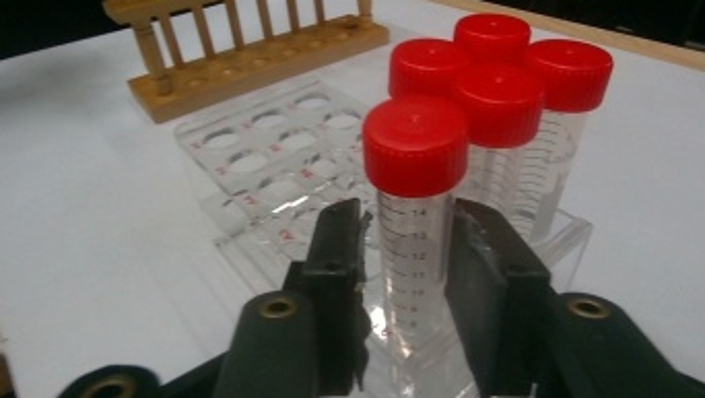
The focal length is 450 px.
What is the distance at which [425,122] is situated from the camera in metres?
0.071

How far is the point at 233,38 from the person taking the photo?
0.419 meters

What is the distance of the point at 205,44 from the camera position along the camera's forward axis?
0.407 m

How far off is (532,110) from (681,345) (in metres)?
0.153

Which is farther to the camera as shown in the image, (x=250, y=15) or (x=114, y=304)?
(x=250, y=15)

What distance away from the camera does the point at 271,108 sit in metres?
0.217

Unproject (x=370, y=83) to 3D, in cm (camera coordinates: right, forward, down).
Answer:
(1.5, 39.1, -9.9)

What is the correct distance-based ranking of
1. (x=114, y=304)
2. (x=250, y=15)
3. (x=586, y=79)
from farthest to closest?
1. (x=250, y=15)
2. (x=114, y=304)
3. (x=586, y=79)

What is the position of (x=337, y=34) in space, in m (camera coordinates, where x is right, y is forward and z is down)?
(-0.015, 0.448, -0.163)

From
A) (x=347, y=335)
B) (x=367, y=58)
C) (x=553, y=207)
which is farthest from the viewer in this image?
(x=367, y=58)

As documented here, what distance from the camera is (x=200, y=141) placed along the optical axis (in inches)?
7.73

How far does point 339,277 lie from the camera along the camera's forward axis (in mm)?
73

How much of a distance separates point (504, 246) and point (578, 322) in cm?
1.8

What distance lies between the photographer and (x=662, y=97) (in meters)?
0.339

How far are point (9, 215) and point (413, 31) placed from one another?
39.0 centimetres

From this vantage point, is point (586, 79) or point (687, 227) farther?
point (687, 227)

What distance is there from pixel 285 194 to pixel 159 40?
1.415 ft

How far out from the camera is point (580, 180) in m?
0.269

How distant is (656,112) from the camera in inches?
12.75

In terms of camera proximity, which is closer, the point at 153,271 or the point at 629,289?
the point at 629,289

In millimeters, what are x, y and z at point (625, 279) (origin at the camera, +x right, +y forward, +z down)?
(131, 210, 39)

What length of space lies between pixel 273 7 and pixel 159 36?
144mm

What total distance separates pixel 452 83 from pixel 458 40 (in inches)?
1.08
